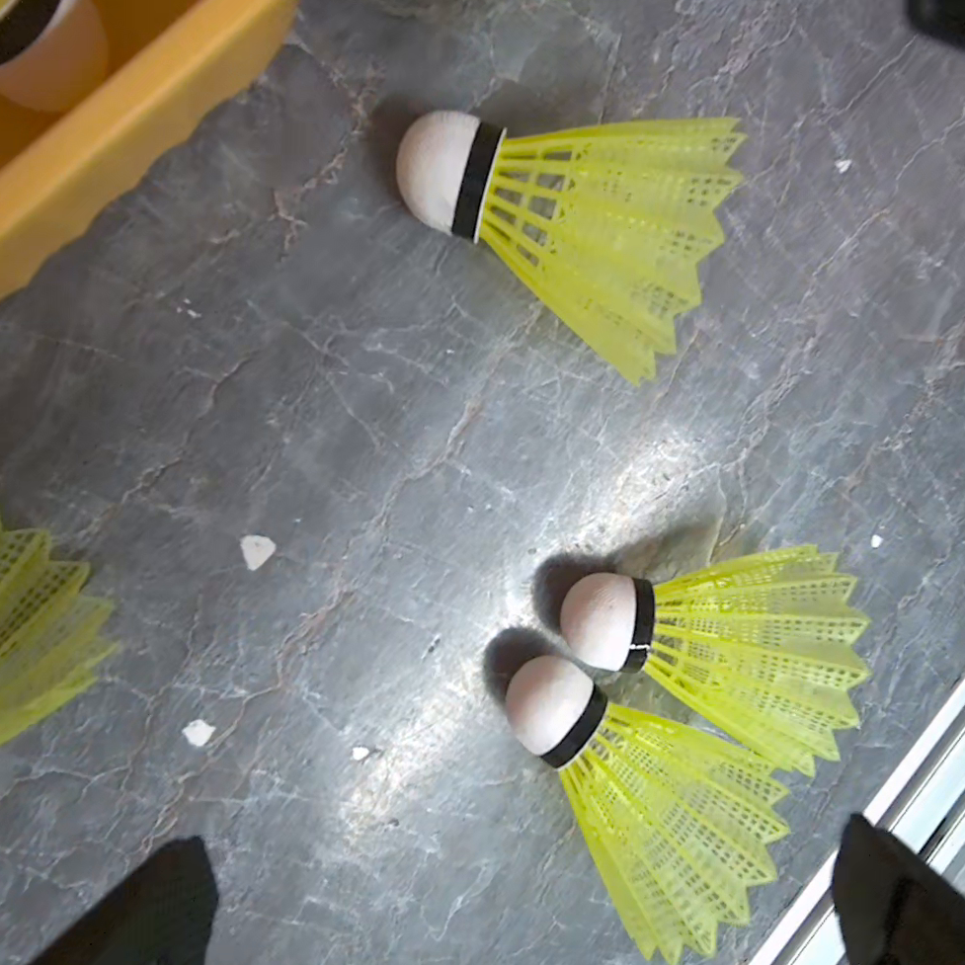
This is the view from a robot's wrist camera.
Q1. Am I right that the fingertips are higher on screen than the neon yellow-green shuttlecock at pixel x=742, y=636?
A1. No.

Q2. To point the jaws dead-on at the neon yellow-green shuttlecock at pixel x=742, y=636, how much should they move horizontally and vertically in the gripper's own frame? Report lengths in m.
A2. Go 0.060 metres to the right and 0.030 metres down.

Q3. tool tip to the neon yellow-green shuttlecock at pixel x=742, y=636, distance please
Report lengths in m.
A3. My estimate: 0.110 metres.

